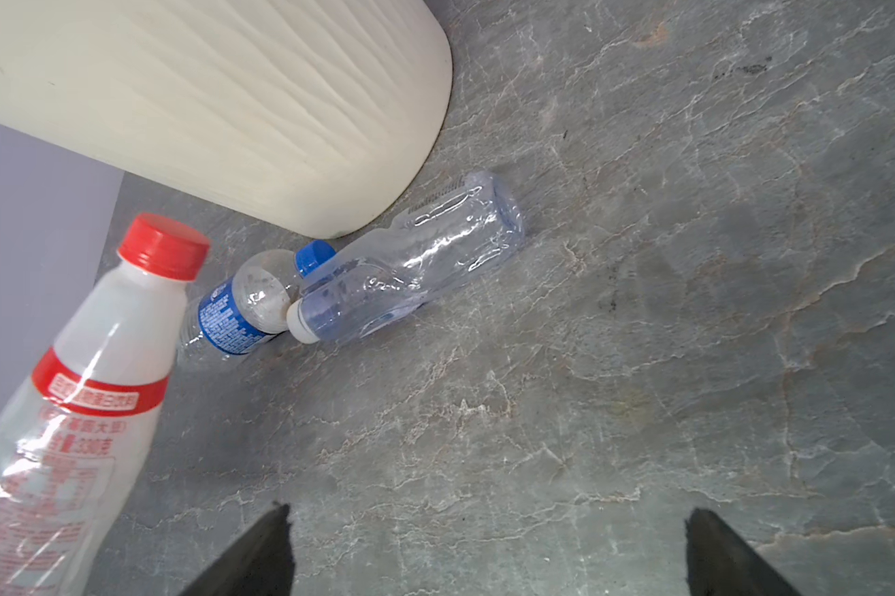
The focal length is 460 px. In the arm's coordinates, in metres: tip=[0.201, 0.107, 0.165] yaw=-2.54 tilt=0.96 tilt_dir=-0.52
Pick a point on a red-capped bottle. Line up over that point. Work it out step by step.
Red-capped bottle: at (60, 447)
Going straight down, the gripper lands at: (656, 492)
Gap right in the picture ≈ -0.199 m
Gap up in the picture ≈ 0.019 m
Picture right, in the arm's axes = (cos(yaw), sin(yaw)) = (cos(-2.54), sin(-2.54)) = (-0.824, -0.566)
Picture up, in the arm's axes = (-sin(yaw), cos(yaw)) = (0.566, -0.824)
Move = gap right × picture right + gap up × picture up = -0.199 × (-0.824, -0.566) + 0.019 × (0.566, -0.824) = (0.175, 0.097) m
Goal = tip + move = (0.201, 0.107) + (0.175, 0.097) = (0.376, 0.204) m
Length of the move = √(0.175² + 0.097²) = 0.200 m
Lined up before the move (within 0.02 m)? 0.200 ≥ 0.02, so no
